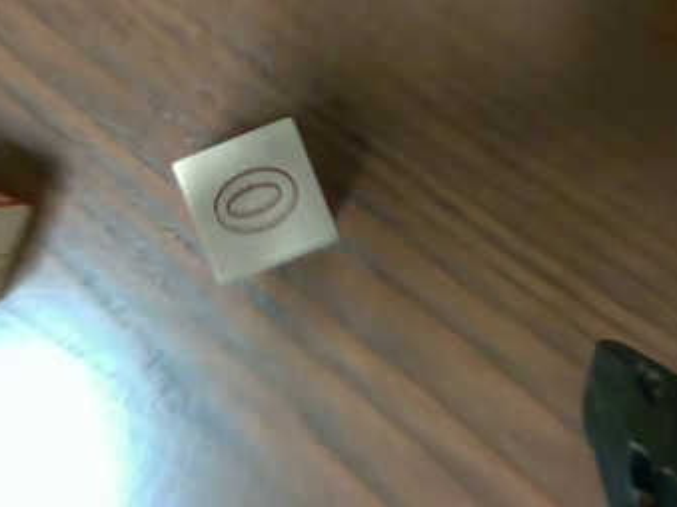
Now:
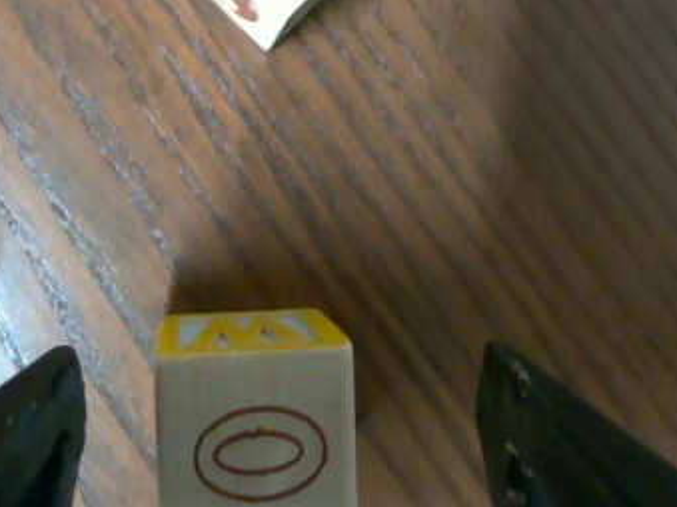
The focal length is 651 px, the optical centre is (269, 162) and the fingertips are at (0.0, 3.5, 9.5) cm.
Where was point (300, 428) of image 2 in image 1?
[274, 176]
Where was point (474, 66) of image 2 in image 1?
out of view
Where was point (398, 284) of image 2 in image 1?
[339, 92]
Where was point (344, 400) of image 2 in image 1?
[294, 151]
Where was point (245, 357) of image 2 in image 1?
[225, 146]
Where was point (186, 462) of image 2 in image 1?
[212, 218]
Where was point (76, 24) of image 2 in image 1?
[68, 2]
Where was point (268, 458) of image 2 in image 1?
[261, 201]
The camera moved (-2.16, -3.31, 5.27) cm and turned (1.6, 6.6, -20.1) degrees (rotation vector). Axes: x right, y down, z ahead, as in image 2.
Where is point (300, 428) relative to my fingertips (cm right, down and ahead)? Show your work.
Match in image 1: (274, 176)
Lens distortion: small
With the camera's turn undone = (274, 176) rotated by (-1.6, -6.6, 20.1) degrees = (192, 182)
Shift in y = 182 - 428 = -246 px
Pixels from centre = 182 - 162 = 20 px
Depth = (focal length * move down - pixels from centre * move ahead) / shift = (651 * (-3.31) - 20 * 5.27) / (-246) = (-2154.81 - 105.4) / (-246) = -2260.21 / (-246) = 9.2 cm
Right of the camera = (x - centre x) * depth / focal length = (300 - 269) * 9.2 / 651 = 0.4 cm
Down from the camera = (y - centre y) * depth / focal length = (428 - 162) * 9.2 / 651 = 3.8 cm
From the fingertips = (right, down, depth) - fingertips = (0.4, 3.8, 9.2) - (0.0, 3.5, 9.5) = (0.4, 0.3, -0.3) cm
Would closing now pinch that exact spot? yes
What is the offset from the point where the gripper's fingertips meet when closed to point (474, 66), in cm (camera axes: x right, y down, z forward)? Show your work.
Match in image 1: out of view, so can't triangulate
Depth: about 12.9 cm
Right of the camera = (x - centre x) * depth / focal length = (474 - 269) * 12.9 / 651 = 4.1 cm
Down from the camera = (y - centre y) * depth / focal length = (66 - 162) * 12.9 / 651 = -1.9 cm
From the fingertips = (right, down, depth) - fingertips = (4.1, -1.9, 12.9) - (0.0, 3.5, 9.5) = (4.1, -5.4, 3.4) cm
Would closing now pinch that exact spot? no
